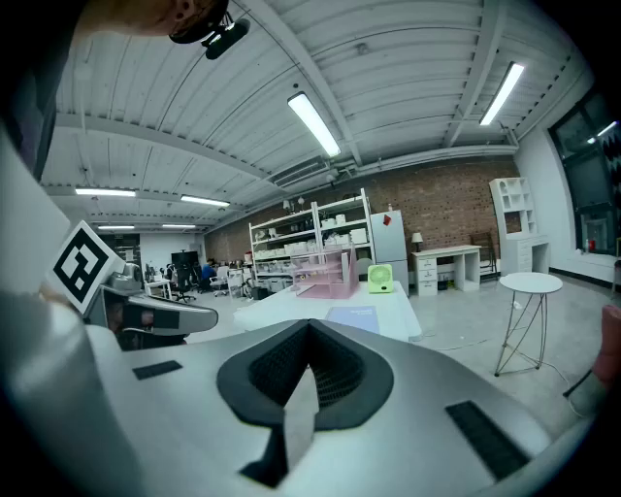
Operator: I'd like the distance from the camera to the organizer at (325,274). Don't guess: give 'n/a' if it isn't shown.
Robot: 2.5 feet
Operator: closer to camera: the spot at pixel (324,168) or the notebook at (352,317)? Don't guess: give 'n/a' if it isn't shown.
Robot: the notebook at (352,317)
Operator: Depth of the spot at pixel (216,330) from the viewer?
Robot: 6.7 feet
